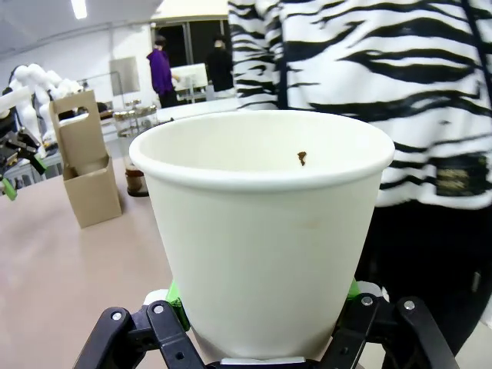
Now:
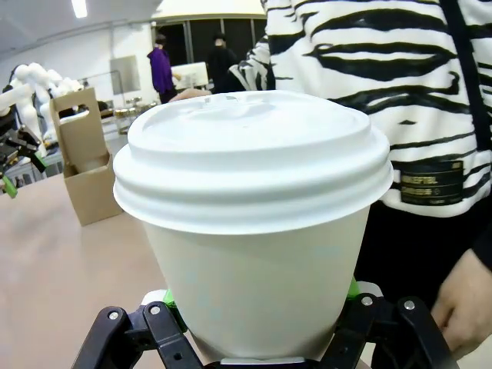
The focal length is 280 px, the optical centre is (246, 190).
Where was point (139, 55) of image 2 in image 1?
[139, 56]
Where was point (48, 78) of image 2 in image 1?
[48, 79]
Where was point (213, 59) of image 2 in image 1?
[212, 60]
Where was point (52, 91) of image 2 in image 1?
[52, 92]
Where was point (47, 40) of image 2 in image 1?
[46, 41]
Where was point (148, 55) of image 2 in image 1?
[148, 56]
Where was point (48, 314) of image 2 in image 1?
[48, 317]
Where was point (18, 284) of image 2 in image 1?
[17, 286]
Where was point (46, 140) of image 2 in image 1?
[45, 141]
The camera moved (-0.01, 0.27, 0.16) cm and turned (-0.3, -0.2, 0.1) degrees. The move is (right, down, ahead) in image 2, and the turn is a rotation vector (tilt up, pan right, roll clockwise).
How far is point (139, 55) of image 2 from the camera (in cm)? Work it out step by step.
In image 1: (139, 56)
Lens distortion: too large to triangulate
Depth ≈ 535.7 cm
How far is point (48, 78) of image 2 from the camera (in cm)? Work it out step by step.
In image 1: (48, 79)
Lens distortion: too large to triangulate
Depth ≈ 190.9 cm
